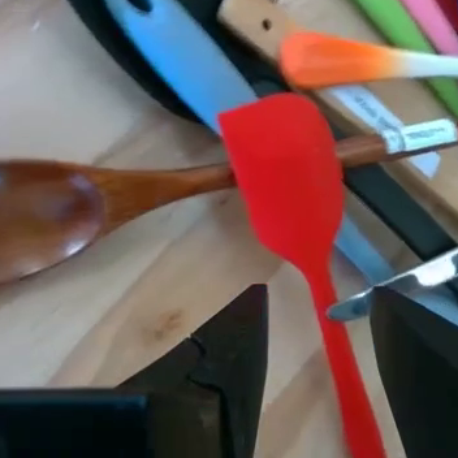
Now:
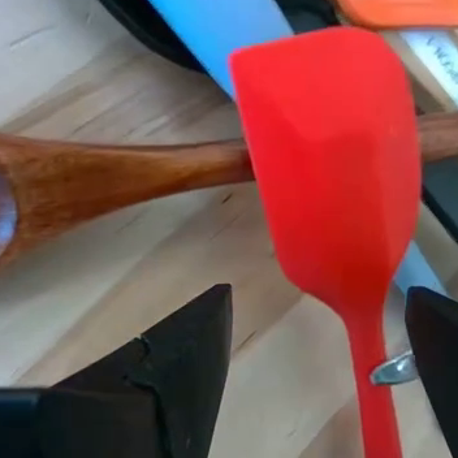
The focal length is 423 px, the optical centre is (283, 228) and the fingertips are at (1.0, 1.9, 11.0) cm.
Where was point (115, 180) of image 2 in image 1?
[156, 190]
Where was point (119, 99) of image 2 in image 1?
[155, 142]
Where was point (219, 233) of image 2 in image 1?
[221, 220]
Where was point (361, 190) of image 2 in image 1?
[300, 185]
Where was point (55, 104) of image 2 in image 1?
[118, 148]
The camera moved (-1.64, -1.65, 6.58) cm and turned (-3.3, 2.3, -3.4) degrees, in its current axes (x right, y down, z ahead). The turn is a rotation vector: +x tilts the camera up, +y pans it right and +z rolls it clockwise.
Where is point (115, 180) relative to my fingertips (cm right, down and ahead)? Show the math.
Match in image 1: (156, 190)
Lens distortion: small
With the camera's turn undone = (156, 190) rotated by (3.3, -2.3, 3.4) degrees = (140, 156)
Shift in x = 140 − 115 = 25 px
Pixels from centre = 140 − 283 = -143 px
Depth = (focal length × move right − pixels from centre × move ahead) / shift = (423 × (-1.64) − (-143) × 6.58) / 25 = (-693.72 − (-940.94)) / 25 = 247.22 / 25 = 9.9 cm
Right of the camera = (x − centre x) × depth / focal length = (115 − 283) × 9.9 / 423 = -3.9 cm
Down from the camera = (y − centre y) × depth / focal length = (180 − 228) × 9.9 / 423 = -1.1 cm
From the fingertips = (right, down, depth) − fingertips = (-3.9, -1.1, 9.9) − (1.0, 1.9, 11.0) = (-4.9, -3.0, -1.1) cm
Between the fingers? no
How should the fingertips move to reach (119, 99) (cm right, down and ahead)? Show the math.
Match in image 1: (155, 142)
Lens distortion: small, but there's too little parallax to triangulate reliably
Depth by eye ≈ 10.5 cm
Right of the camera = (x − centre x) × depth / focal length = (119 − 283) × 10.5 / 423 = -4.1 cm
Down from the camera = (y − centre y) × depth / focal length = (99 − 228) × 10.5 / 423 = -3.2 cm
From the fingertips = (right, down, depth) − fingertips = (-4.1, -3.2, 10.5) − (1.0, 1.9, 11.0) = (-5.1, -5.1, -0.5) cm
Between the fingers? no
